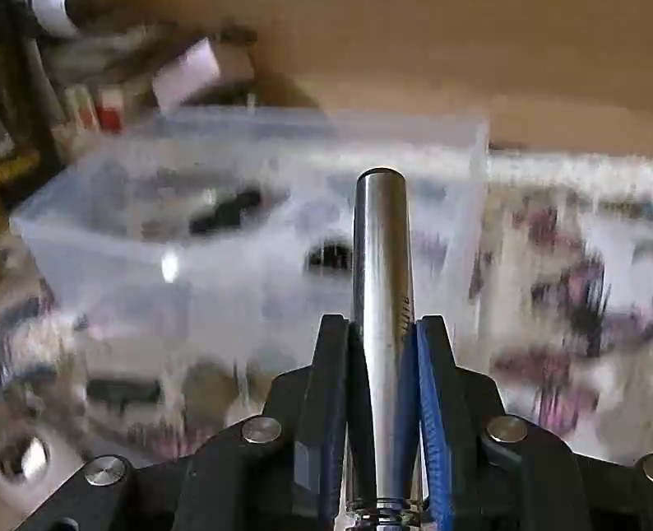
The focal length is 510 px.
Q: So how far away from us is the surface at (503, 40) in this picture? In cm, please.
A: I'd say 38.0 centimeters.
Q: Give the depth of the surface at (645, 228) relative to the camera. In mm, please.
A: It's 301 millimeters away.
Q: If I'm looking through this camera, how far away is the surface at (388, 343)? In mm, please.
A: Approximately 108 millimeters.
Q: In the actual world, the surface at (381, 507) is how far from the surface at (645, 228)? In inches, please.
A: About 12.1 inches, straight-line.
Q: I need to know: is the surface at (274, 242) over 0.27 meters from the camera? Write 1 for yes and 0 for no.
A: 1
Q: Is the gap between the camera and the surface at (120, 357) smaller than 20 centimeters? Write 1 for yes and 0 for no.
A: 0
